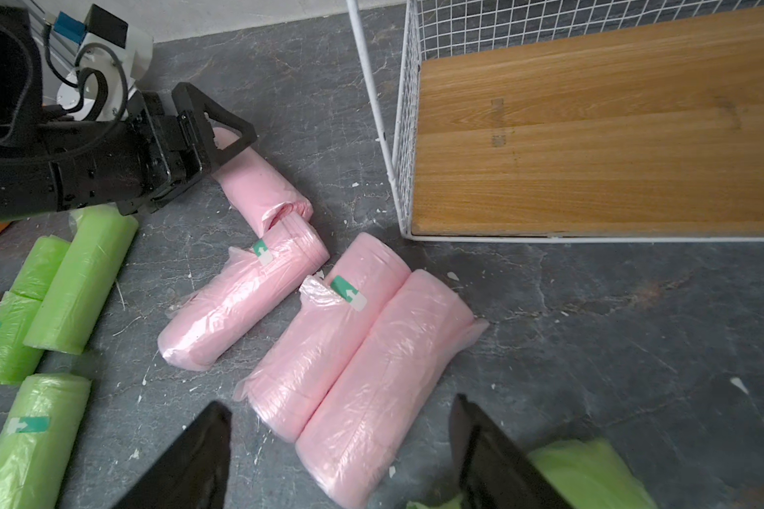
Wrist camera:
Which way would a fan aimed from the green roll near (x=18, y=490) at the pink roll near (x=289, y=382) push the air, right or left as seen by the camera? Answer in JSON.
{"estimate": "right"}
Is it true that the green roll near (x=18, y=490) is anywhere but the right half of the image? Answer in JSON.
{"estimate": "yes"}
